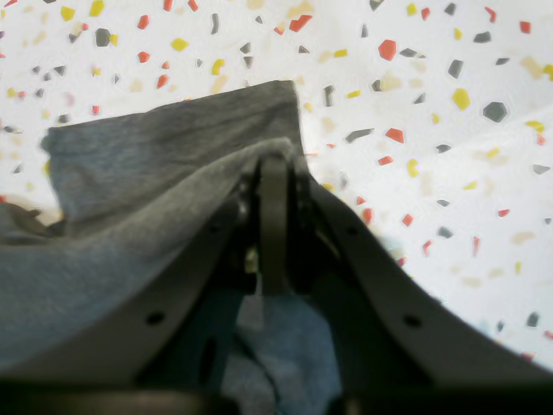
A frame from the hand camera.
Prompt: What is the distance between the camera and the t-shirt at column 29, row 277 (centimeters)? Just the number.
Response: 20.7

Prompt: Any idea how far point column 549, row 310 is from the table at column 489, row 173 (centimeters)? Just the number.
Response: 9.9

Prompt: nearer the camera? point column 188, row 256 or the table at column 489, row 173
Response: point column 188, row 256

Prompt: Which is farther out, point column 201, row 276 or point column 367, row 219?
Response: point column 367, row 219

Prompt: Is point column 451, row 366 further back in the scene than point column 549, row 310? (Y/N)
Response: N

